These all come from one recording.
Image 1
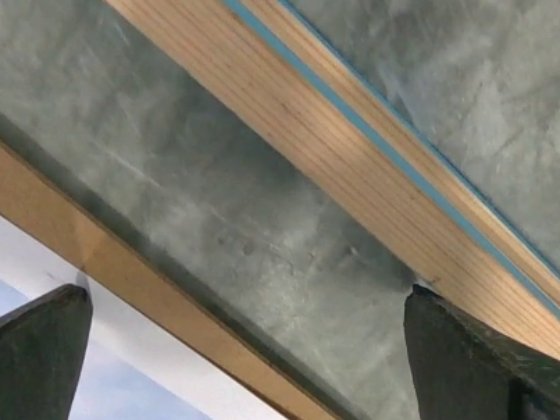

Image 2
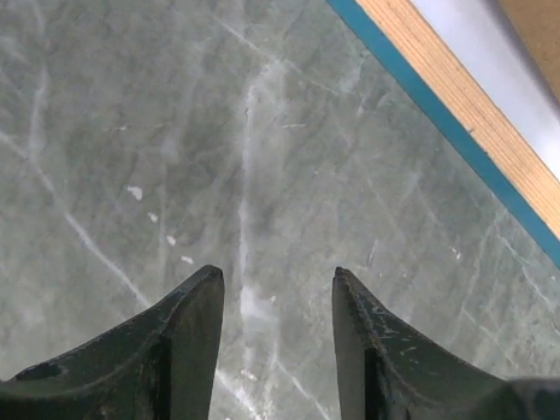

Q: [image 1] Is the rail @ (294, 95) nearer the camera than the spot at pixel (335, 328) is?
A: Yes
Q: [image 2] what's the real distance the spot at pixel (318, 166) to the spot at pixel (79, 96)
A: 8.6 cm
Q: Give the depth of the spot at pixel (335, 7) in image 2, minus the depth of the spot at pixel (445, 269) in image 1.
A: 2.8 cm
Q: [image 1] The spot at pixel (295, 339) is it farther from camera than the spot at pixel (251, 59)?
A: Yes
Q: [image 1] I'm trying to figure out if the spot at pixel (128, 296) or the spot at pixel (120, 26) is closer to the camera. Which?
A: The spot at pixel (120, 26)
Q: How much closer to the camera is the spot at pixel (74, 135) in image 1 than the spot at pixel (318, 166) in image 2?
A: 5.7 cm
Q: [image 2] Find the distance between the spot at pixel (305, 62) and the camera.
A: 18.6 cm
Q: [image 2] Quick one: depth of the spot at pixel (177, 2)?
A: 17.6 cm
